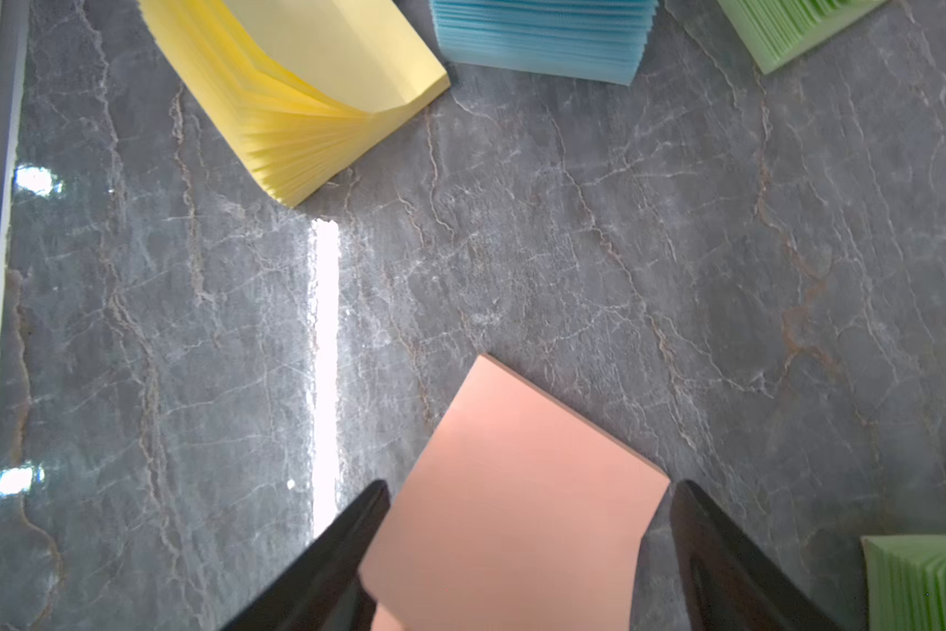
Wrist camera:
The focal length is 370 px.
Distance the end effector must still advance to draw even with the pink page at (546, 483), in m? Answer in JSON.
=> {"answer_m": 0.018}
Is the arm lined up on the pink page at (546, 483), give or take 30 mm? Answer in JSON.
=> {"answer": true}
